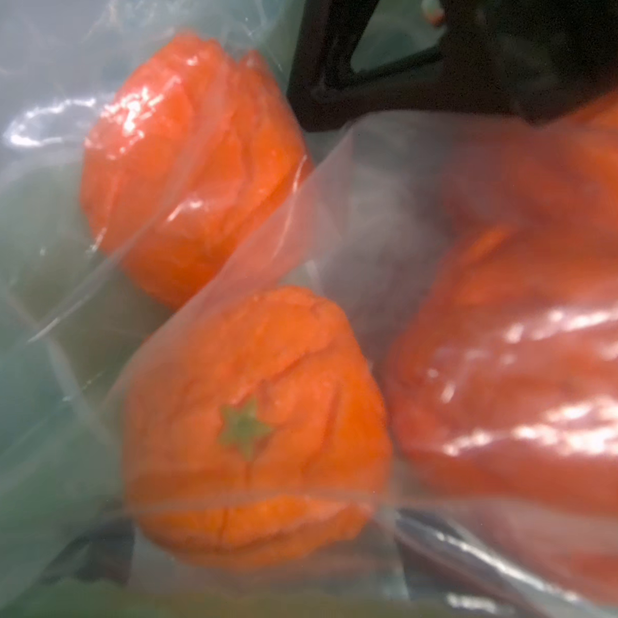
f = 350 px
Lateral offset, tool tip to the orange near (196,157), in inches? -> left by 0.7 inches
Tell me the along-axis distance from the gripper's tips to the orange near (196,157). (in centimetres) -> roughly 3.1 centimetres
